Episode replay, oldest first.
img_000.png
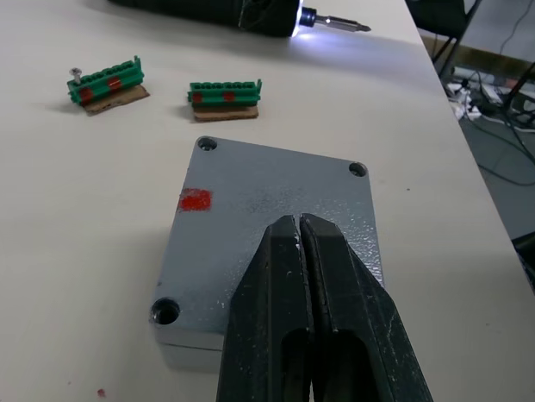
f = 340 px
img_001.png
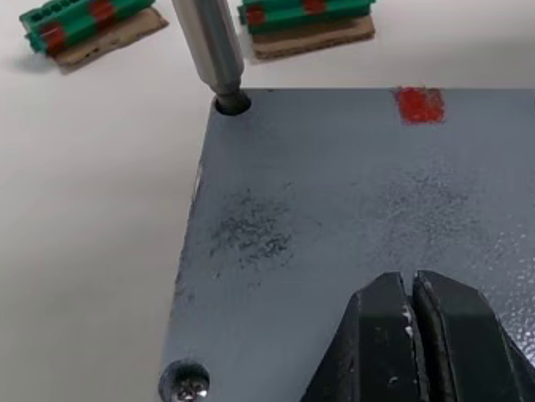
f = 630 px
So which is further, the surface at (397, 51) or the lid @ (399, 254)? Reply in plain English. The surface at (397, 51) is deeper.
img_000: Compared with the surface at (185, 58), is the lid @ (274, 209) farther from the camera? no
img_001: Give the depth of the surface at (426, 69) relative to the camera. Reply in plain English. Roughly 20.3 cm from the viewpoint.
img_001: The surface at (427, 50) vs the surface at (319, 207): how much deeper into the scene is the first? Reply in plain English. Around 9.7 cm, I think.
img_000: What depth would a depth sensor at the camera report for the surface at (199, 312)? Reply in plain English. Roughly 9.1 cm from the viewpoint.
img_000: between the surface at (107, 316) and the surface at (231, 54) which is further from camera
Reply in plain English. I'd go with the surface at (231, 54).
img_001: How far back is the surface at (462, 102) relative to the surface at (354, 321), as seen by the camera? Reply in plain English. Depth difference is 3.9 cm.
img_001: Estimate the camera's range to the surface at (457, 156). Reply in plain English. Its depth is about 11.6 cm.
